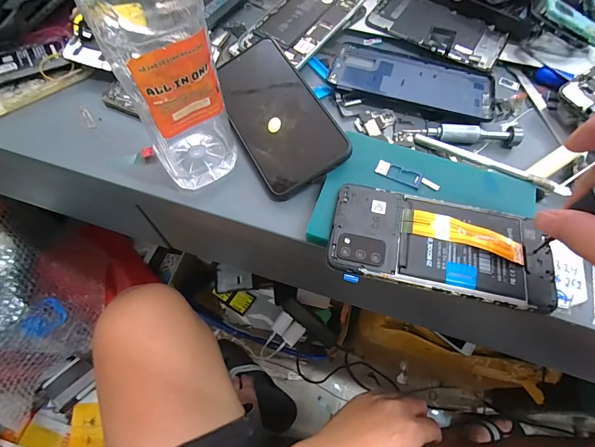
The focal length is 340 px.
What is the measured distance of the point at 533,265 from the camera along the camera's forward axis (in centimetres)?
24.1

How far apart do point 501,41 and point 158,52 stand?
0.36 meters

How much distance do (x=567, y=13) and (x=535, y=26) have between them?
1.15 inches

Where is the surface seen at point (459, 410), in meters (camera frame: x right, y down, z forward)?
(0.403, 0.463, 0.847)

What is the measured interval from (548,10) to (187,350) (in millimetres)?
533

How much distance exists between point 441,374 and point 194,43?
952 mm

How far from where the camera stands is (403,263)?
24.1cm

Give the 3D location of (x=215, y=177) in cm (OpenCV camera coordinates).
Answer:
(-7.0, -4.0, 30.0)

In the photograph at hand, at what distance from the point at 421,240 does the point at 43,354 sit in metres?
0.73

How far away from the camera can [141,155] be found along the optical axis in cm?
30.8

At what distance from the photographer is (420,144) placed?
31.6 cm

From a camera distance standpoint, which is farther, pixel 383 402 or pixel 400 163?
pixel 383 402

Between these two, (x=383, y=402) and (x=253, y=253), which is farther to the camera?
(x=253, y=253)

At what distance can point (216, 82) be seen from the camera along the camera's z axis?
226mm

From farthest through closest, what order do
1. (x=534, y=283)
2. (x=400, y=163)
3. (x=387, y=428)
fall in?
1. (x=387, y=428)
2. (x=400, y=163)
3. (x=534, y=283)

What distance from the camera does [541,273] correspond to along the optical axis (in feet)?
0.78

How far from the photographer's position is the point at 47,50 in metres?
0.35

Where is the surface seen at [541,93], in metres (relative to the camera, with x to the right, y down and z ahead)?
(0.249, -0.132, 0.346)

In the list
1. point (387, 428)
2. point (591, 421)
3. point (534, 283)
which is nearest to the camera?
point (534, 283)

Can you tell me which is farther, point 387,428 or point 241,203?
point 387,428

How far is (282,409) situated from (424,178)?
0.70m

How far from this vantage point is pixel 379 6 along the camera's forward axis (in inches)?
15.36

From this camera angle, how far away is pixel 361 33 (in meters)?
0.38
